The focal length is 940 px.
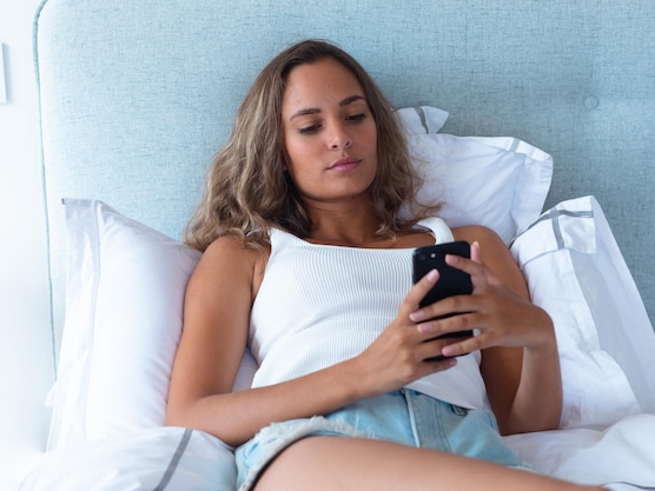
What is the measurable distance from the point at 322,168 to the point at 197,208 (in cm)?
28

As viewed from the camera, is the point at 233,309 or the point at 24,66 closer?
the point at 233,309

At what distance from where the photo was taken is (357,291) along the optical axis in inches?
55.2

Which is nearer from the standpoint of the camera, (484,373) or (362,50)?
(484,373)

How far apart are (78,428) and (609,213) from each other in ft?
3.48

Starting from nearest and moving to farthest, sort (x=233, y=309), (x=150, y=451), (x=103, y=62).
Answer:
(x=150, y=451), (x=233, y=309), (x=103, y=62)

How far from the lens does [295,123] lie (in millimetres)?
1562

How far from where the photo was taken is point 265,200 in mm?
1582

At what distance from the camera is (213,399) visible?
4.22 ft

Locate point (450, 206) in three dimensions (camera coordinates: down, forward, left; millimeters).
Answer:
(-71, 1707, -224)

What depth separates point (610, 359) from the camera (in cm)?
148

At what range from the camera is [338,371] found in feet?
3.99

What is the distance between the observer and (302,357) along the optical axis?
4.36 feet

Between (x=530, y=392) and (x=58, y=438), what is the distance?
0.72 metres

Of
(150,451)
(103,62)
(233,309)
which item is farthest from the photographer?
(103,62)

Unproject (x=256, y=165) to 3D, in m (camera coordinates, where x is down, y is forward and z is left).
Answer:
(-0.14, 1.60, 0.12)

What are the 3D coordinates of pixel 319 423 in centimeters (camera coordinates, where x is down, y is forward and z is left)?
(22, 116, 1)

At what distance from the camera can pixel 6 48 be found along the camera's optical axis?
194 cm

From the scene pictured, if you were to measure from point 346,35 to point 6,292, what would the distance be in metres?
0.92

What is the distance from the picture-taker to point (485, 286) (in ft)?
3.83

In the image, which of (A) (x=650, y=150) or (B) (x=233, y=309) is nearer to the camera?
(B) (x=233, y=309)

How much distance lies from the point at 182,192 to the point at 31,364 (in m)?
0.56

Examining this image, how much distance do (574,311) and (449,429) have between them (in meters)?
0.40
